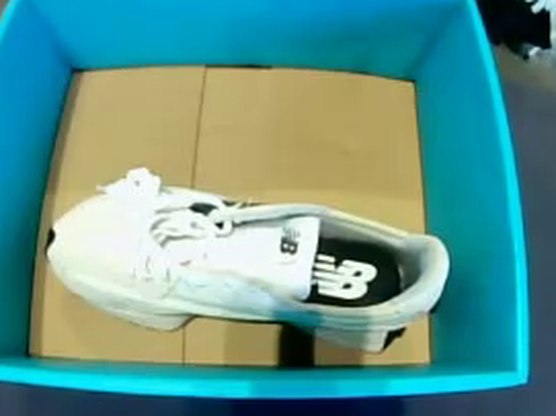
(1) please estimate depth for the point at (458, 25)
Use millimetres.
Solution: about 319 millimeters
(2) For this image, determine the depth of the point at (263, 177). Use millimetres.
Solution: about 382 millimeters
(3) what's the real distance the point at (99, 412) to the point at (458, 25)
Use millimetres.
Solution: about 443 millimeters
